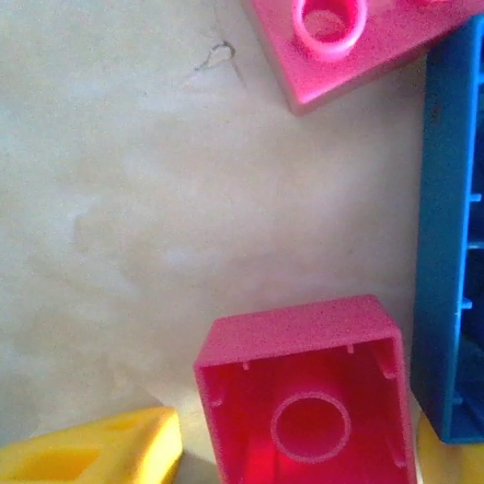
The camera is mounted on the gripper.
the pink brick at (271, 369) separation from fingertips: 0.02 meters
